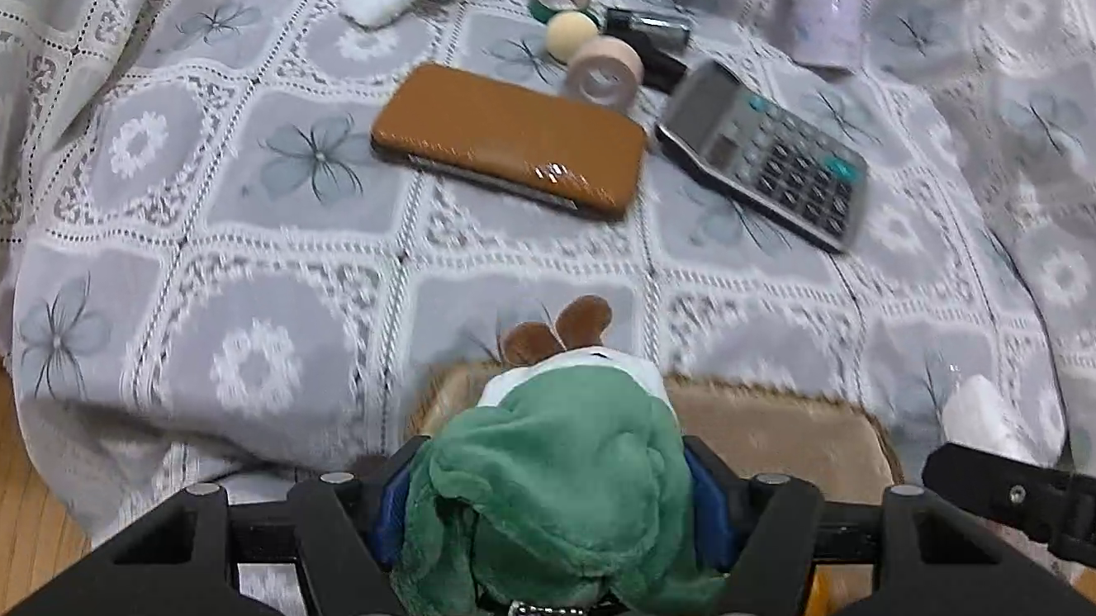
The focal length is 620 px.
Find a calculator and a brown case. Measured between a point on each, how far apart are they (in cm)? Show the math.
Calculator: pixel (726, 134), depth ≈ 37.9 cm
Brown case: pixel (565, 153), depth ≈ 33.2 cm
Offset across the image ≈ 10.8 cm
Depth offset = 37.9 - 33.2 = 4.7 cm
Straight-line distance = √(offset across the image² + depth offset²) = √(10.8² + 4.7²) = 11.8 cm
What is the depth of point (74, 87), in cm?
28.4
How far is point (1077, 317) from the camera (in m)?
0.32
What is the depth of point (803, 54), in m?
0.48
